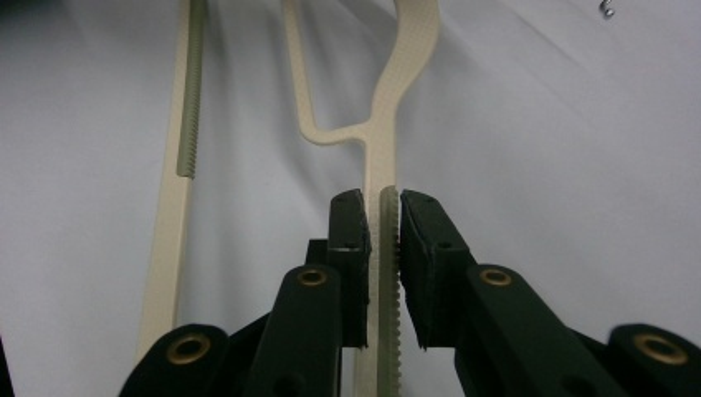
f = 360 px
The estimated depth of point (452, 373) from the camera is 4.9 inches.
Looking through the camera, point (495, 253) is about 5.8 inches away.
The distance from the camera to point (557, 123) comes out to 6.9 inches.
The distance from the camera to point (73, 148) comes out to 6.5 inches.
The distance from the camera to point (528, 159) comes out to 6.5 inches.
From the lens, point (156, 38) is about 7.7 inches away.
